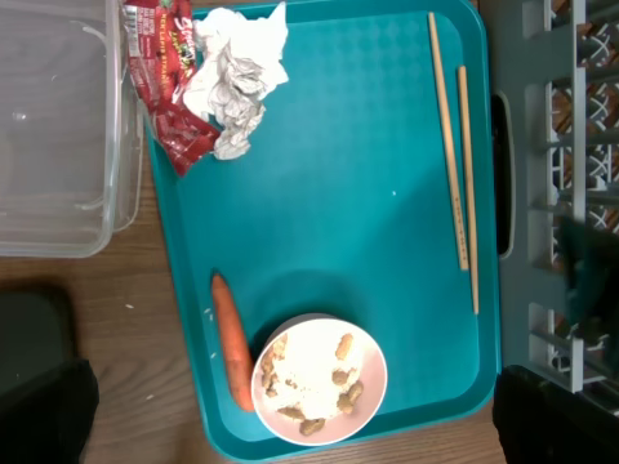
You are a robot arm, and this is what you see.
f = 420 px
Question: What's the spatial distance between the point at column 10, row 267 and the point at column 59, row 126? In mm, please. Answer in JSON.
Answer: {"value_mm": 128}

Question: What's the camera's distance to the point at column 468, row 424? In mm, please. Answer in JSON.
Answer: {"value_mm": 456}

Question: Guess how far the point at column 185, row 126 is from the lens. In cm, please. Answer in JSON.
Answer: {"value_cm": 32.7}

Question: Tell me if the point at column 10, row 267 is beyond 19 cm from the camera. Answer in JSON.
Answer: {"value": true}

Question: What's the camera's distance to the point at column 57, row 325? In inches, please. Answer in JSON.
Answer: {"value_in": 13.9}

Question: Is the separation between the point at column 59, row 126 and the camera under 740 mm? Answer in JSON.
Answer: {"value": true}

